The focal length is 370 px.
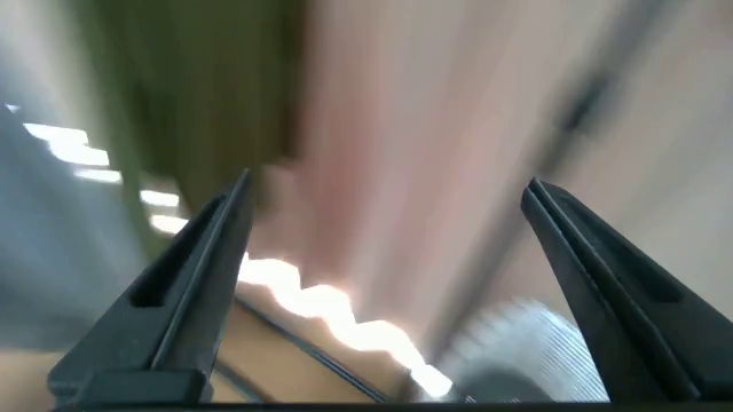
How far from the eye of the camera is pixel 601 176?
0.504 m

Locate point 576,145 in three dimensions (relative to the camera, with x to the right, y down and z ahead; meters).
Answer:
(0.285, -0.085, 0.493)

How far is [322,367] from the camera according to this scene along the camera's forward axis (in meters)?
0.834

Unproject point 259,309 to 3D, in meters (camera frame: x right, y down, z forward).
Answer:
(-0.261, 0.250, 0.904)

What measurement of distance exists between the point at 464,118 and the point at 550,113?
0.373 feet

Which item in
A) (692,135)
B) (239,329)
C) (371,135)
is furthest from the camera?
(239,329)

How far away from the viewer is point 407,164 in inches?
24.68

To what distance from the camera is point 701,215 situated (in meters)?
0.482

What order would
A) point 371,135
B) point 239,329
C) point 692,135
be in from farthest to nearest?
point 239,329, point 371,135, point 692,135

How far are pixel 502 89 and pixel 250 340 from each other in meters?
0.738

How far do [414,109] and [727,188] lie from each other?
16.30 inches

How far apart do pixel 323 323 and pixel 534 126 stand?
66.6cm

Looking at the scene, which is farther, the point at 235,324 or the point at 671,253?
the point at 235,324

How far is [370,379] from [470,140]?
0.583m

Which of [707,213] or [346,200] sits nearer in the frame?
[707,213]

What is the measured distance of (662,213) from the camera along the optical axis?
501 mm

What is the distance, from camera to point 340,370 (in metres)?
0.837

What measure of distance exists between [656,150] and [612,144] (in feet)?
0.165

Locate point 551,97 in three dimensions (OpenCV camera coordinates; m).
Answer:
(0.238, -0.142, 0.468)

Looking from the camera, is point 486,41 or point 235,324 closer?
point 486,41

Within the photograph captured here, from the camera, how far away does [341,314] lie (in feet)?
3.072

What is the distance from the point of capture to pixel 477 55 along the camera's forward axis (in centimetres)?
48.1

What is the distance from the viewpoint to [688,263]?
1.722 ft
